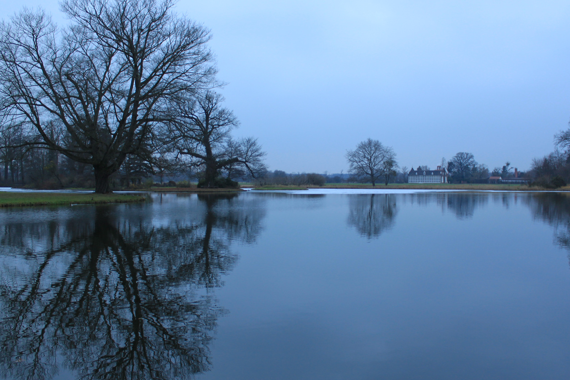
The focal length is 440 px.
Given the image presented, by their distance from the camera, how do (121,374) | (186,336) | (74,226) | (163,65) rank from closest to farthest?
1. (121,374)
2. (186,336)
3. (74,226)
4. (163,65)

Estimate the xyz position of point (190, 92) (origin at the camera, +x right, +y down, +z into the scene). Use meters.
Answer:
(-6.25, -6.46, 29.36)

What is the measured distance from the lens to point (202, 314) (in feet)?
19.0

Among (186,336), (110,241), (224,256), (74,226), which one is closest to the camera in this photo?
(186,336)

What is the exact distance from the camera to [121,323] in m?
5.44

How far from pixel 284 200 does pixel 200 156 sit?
16.9 m

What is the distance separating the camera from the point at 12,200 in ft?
78.8

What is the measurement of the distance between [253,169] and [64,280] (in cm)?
4689

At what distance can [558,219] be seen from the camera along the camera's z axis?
1808 cm

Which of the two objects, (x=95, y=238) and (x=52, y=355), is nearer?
(x=52, y=355)

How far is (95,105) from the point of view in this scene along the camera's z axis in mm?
29901

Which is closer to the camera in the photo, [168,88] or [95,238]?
[95,238]

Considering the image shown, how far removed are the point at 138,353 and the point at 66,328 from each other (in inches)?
49.8

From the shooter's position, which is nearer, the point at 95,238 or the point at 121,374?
the point at 121,374

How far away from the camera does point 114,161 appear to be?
31799mm

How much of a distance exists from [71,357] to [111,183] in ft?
131

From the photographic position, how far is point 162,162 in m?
31.4

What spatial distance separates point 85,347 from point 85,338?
0.83 ft

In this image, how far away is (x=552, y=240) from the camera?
40.4 feet

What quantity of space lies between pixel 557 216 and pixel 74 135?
2730 centimetres

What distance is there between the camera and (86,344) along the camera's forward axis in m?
4.84

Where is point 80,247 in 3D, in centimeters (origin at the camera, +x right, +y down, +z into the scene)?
(-485, 136, 1064)

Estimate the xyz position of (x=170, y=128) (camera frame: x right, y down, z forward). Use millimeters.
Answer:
(-7567, -4070, 29576)
